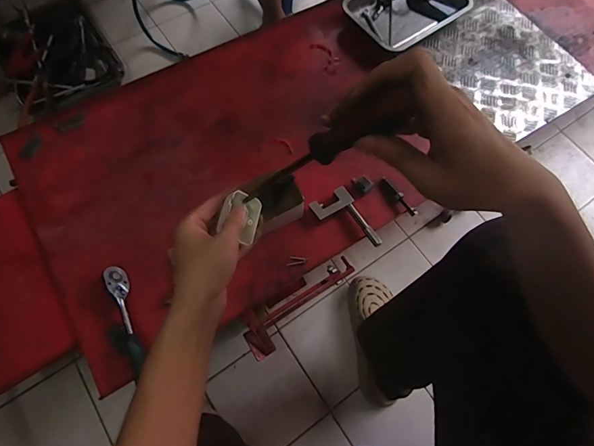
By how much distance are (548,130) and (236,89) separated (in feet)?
2.909

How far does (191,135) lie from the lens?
0.824 m

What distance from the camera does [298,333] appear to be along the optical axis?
859 mm

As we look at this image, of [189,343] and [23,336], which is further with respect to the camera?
[23,336]

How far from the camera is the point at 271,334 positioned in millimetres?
854

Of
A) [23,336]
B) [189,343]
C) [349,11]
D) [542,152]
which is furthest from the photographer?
[542,152]

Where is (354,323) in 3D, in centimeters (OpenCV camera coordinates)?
(12.8, 22.7, 86.8)

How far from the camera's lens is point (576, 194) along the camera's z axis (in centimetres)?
105.1

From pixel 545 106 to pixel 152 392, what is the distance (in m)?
1.008

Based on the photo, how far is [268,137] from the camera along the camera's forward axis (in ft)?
2.732

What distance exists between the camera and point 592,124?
3.625 feet

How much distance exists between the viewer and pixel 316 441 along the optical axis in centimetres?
78.0

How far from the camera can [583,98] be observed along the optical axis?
90.7 centimetres

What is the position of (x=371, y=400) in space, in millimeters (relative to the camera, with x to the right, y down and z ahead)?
(153, 368, 804)

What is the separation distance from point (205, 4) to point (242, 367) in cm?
107.7

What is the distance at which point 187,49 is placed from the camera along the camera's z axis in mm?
1131

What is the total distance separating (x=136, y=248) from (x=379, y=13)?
831 mm

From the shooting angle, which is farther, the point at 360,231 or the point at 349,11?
the point at 349,11

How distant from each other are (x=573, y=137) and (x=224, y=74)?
0.986 meters

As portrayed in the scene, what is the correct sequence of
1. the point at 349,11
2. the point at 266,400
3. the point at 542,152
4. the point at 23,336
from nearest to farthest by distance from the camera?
the point at 23,336
the point at 266,400
the point at 349,11
the point at 542,152

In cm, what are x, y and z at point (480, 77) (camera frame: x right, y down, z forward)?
(44.9, -35.9, 93.1)

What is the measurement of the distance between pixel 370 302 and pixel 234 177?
0.400 meters

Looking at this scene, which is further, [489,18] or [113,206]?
[489,18]
